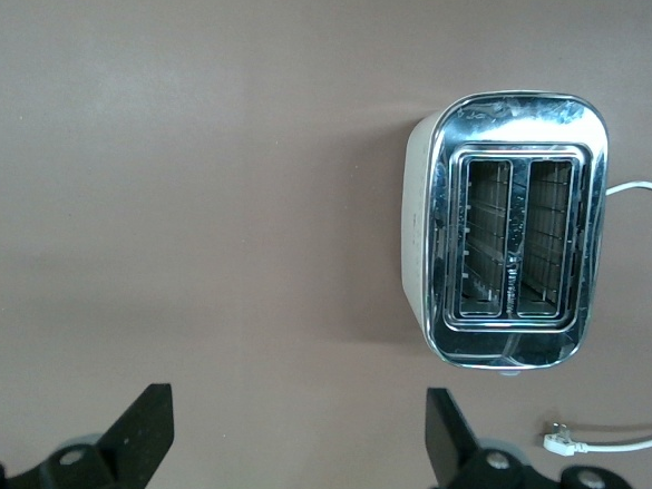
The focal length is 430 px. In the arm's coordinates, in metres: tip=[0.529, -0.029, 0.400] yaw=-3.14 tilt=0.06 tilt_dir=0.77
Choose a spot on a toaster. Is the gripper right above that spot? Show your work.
Toaster: pixel (505, 176)
Where the gripper would land: (332, 236)
Gap right in the image: about 0.158 m
Gap up in the image: about 0.079 m
Image right, in the arm's axes = (cos(yaw), sin(yaw)) = (cos(-3.14), sin(-3.14)) = (-1.000, -0.002)
Image up, in the arm's axes = (-sin(yaw), cos(yaw)) = (0.002, -1.000)
Move = gap right * image right + gap up * image up = 0.158 * (-1.000, -0.002) + 0.079 * (0.002, -1.000) = (-0.158, -0.079) m
Target = tip + move = (0.529, -0.029) + (-0.158, -0.079) = (0.371, -0.108) m
Distance to move = sqrt((-0.158)^2 + (-0.079)^2) = 0.177 m
Lined up (within 0.02 m)? 0.177 >= 0.02, so no
